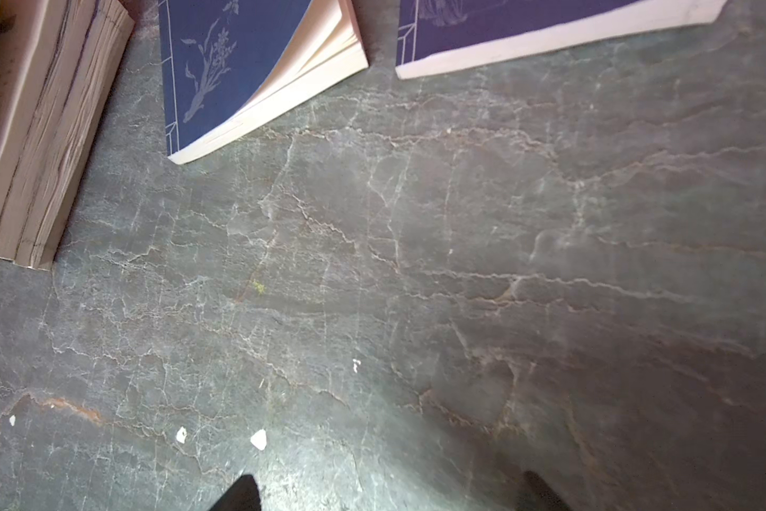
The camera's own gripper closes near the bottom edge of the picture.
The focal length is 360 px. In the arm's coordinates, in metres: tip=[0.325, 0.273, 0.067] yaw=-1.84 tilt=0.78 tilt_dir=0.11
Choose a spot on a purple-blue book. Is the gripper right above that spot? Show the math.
Purple-blue book: at (467, 25)
Going straight down, the gripper lands at: (433, 463)
Offset right in the image ≈ 0.025 m
Offset up in the image ≈ 0.183 m
Image right, in the arm's axes = (cos(yaw), sin(yaw)) = (cos(-1.84), sin(-1.84)) = (-0.266, -0.964)
Image up, in the arm's axes = (-sin(yaw), cos(yaw)) = (0.964, -0.266)
Move = offset right × image right + offset up × image up = 0.025 × (-0.266, -0.964) + 0.183 × (0.964, -0.266) = (0.170, -0.073) m
New position = tip + move = (0.325, 0.273) + (0.170, -0.073) = (0.495, 0.200) m
Length of the move = √(0.170² + (-0.073)²) = 0.185 m
Lined up (within 0.02 m)? 0.185 ≥ 0.02, so no
